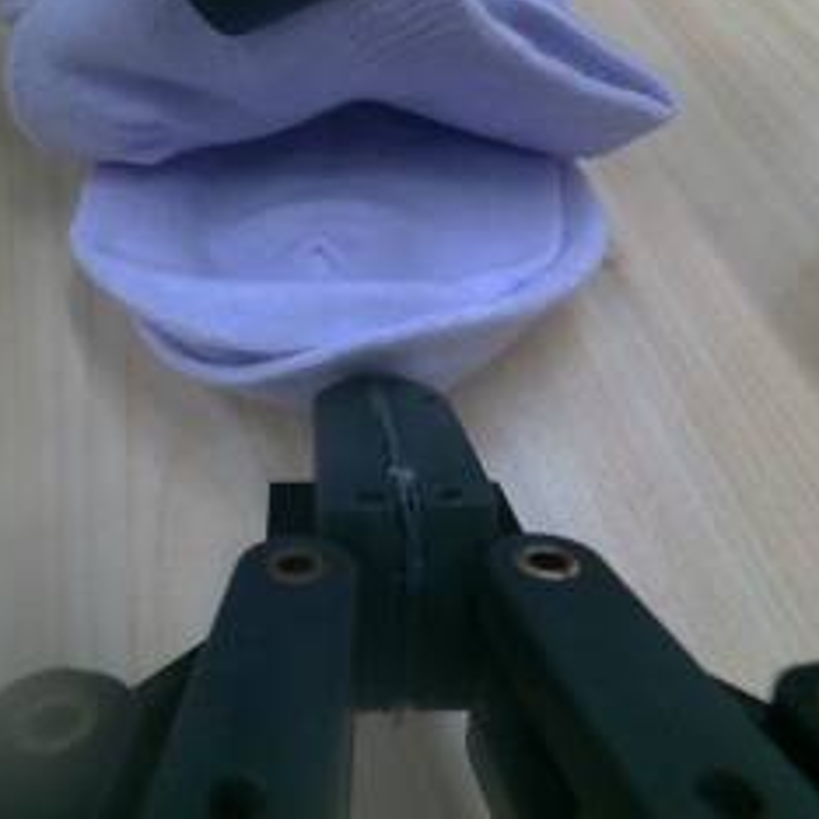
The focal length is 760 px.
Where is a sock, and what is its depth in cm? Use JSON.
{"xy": [141, 89], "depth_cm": 10.8}
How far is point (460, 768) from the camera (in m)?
0.096
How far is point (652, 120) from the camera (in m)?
0.100
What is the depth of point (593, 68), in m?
0.099
